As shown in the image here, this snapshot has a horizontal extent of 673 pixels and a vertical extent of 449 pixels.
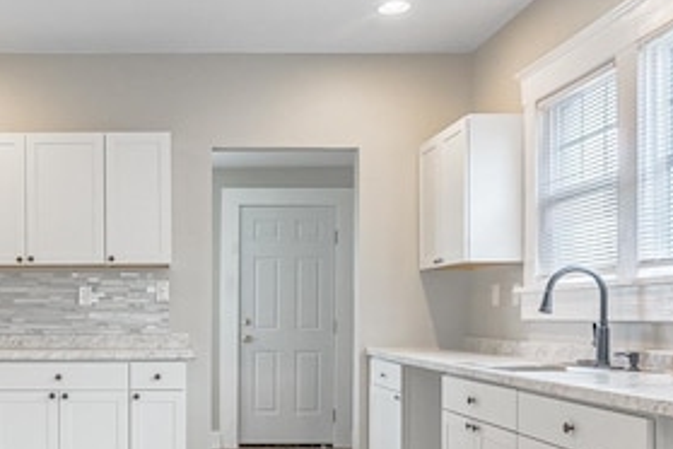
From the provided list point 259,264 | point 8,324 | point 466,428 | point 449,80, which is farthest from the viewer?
point 259,264

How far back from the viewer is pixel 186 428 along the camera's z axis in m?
4.23

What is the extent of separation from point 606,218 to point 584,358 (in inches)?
23.6

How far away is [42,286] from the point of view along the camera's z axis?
4.25 m

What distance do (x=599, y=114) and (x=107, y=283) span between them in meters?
2.69

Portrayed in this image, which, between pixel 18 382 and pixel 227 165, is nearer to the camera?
pixel 18 382

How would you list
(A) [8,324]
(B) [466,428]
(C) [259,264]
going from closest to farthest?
(B) [466,428]
(A) [8,324]
(C) [259,264]

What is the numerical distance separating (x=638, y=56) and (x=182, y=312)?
258cm

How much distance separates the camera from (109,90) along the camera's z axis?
14.6 ft

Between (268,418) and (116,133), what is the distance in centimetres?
305

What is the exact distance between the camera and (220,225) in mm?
6409

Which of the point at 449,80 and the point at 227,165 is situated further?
the point at 227,165

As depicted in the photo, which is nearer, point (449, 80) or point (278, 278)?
point (449, 80)

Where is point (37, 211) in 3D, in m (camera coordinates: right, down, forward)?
(-1.69, -0.09, 4.03)

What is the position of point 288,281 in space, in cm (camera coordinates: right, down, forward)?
(-43, 49, 644)

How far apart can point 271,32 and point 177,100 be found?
27.1 inches

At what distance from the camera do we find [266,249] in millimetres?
6434

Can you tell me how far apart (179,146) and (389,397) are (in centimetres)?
192

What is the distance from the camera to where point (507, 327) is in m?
4.23

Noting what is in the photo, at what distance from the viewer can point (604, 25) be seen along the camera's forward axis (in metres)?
3.52

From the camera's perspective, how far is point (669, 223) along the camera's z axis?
3.09 meters

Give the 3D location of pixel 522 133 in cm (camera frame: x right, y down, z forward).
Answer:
(90, -44, 422)

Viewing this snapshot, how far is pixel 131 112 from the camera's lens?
4.47 metres
